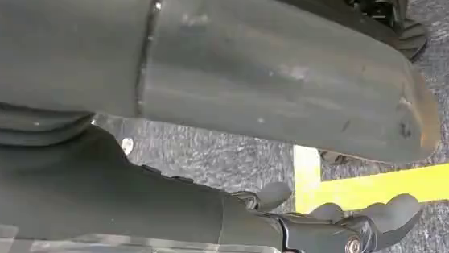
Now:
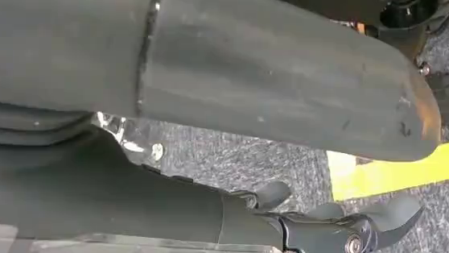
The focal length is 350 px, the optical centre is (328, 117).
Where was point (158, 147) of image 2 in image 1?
[129, 141]
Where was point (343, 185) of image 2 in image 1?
[306, 200]
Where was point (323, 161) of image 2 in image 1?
[290, 174]
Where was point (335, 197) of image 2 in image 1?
[297, 210]
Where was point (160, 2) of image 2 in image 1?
moved
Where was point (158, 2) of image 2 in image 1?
moved
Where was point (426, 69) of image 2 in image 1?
hidden
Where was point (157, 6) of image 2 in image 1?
moved
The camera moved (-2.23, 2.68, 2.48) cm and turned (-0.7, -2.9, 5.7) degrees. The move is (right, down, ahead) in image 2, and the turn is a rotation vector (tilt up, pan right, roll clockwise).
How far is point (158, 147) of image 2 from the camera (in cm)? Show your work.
In image 1: (129, 141)
Lens distortion: small
With the camera's turn undone = (129, 141) rotated by (0.7, 2.9, -5.7) degrees = (155, 154)
Shift in y = 154 - 147 = 7 px, too small to triangulate
Depth by eye ~ 100.1 cm
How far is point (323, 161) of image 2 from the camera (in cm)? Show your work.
In image 1: (290, 174)
Lens distortion: small
With the camera's turn undone = (290, 174) rotated by (0.7, 2.9, -5.7) degrees = (313, 172)
Shift in y = 172 - 161 = 11 px
Pixels from centre = 172 - 117 = 55 px
Depth = (focal length * move down - pixels from centre * move ahead) / shift = (350 * 2.68 - 55 * 2.48) / 11 = (938 - 136.4) / 11 = 801.6 / 11 = 72.9 cm
